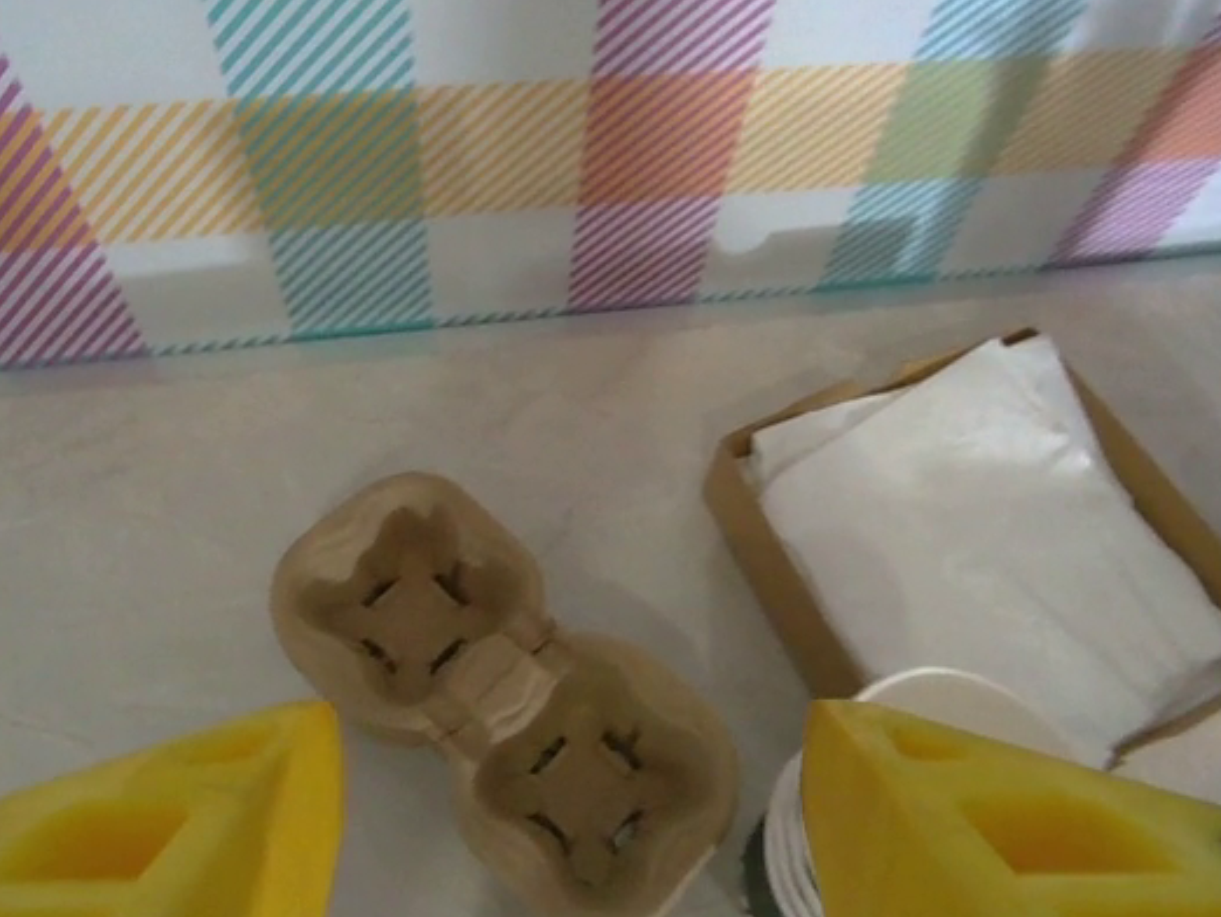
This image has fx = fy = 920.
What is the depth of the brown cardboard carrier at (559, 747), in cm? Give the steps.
Real span ≈ 21.3 cm
Opposite edges: (329, 517), (689, 877)
Apparent span = √((689 − 329)² + (877 − 517)²) = 509 px
Distance = focal length × real span / apparent span = 920 × 21.3 / 509 = 38.5 cm
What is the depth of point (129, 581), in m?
0.471
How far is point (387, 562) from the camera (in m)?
0.443
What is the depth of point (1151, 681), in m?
0.448
